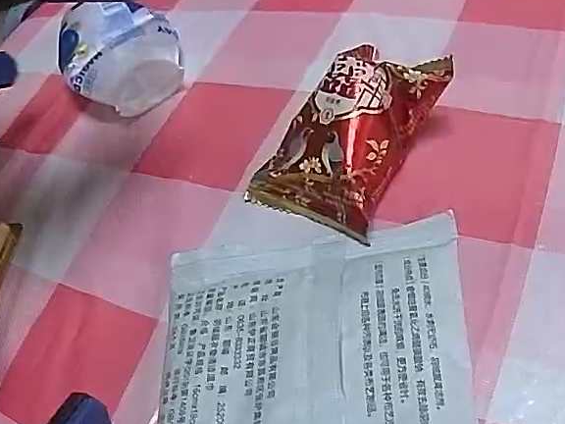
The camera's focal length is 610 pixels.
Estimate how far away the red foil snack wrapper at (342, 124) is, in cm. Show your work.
Actual span: about 3.9 cm
Opposite edges: (304, 104), (404, 156)
Apparent span = sqrt((404 - 304)^2 + (156 - 104)^2) = 113 px
Depth = focal length * actual span / apparent span = 610 * 3.9 / 113 = 21.1 cm
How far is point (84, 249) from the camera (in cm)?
22.4
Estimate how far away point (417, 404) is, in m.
0.147
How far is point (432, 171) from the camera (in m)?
0.212
